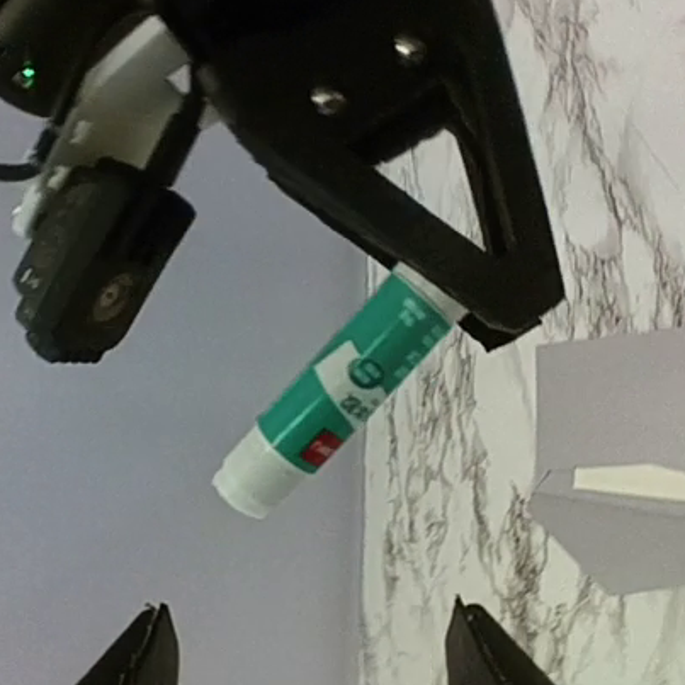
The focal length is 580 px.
[request] Need depth of the envelope at (679, 432) from the camera.
[reply] 28.5 centimeters
[request] Lateral shift needed to align the end effector with the envelope at (679, 432)?
[reply] 21.6 centimeters right
[request] As the gripper's camera sees it, which way, up or down, to aim at the green-and-white glue stick at (407, 317)?
[reply] Up
